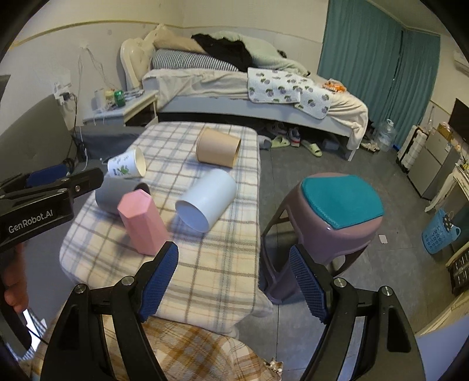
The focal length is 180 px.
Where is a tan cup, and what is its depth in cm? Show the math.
Pixel: (219, 148)
Edges: (197, 143), (238, 153)
Size in the image = sqrt((238 - 197)**2 + (153 - 143)**2) = 42 px
True size ~ 9.5 cm
Distance = focal length * true size / size in the image = 180 * 9.5 / 42 = 40.7 cm
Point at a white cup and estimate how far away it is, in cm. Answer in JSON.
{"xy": [129, 164], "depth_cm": 34.8}
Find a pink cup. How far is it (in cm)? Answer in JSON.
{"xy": [145, 228], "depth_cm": 22.6}
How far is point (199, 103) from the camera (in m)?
1.28
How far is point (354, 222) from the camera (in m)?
0.41
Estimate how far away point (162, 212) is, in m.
0.33
